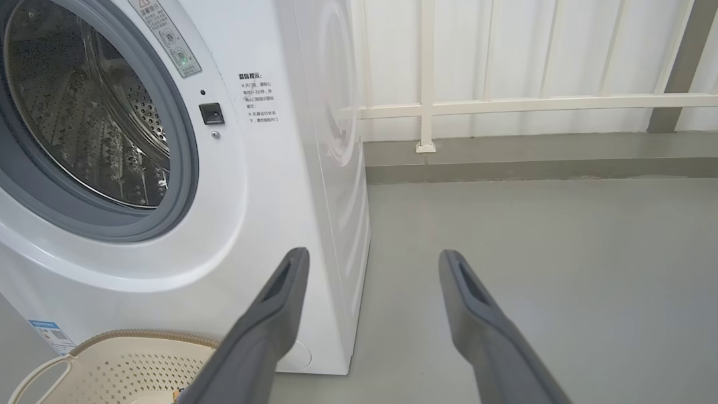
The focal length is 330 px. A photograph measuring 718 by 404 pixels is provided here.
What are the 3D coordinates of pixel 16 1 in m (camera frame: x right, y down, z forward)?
(-0.384, -0.225, 0.346)

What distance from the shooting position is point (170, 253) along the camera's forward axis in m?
0.454

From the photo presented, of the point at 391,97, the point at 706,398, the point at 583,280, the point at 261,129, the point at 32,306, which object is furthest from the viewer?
the point at 391,97

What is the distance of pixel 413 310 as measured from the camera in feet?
2.133

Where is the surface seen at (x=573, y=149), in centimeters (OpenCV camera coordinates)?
(69.1, -16.9, 103.9)

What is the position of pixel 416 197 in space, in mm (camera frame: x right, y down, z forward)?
(177, -12, 1008)

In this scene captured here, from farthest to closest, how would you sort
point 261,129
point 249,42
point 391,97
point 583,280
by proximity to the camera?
point 391,97 → point 583,280 → point 261,129 → point 249,42

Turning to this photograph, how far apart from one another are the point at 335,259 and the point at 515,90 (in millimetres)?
898

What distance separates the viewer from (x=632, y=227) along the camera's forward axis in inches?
30.65

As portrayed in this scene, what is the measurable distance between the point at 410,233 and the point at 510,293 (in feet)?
0.931

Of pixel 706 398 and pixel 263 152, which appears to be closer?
pixel 263 152

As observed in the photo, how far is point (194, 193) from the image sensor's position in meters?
0.400

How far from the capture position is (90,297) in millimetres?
501

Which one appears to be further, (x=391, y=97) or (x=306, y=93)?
(x=391, y=97)

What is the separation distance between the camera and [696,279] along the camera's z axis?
2.049 ft

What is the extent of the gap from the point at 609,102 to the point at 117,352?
1.381m

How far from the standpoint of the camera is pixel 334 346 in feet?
1.598

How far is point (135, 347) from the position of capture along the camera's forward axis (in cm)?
52.5

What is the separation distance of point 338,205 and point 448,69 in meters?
0.754

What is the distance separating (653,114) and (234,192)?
4.467ft

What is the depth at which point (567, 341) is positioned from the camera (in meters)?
0.555

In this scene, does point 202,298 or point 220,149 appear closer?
point 220,149

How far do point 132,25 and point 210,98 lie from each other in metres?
0.094
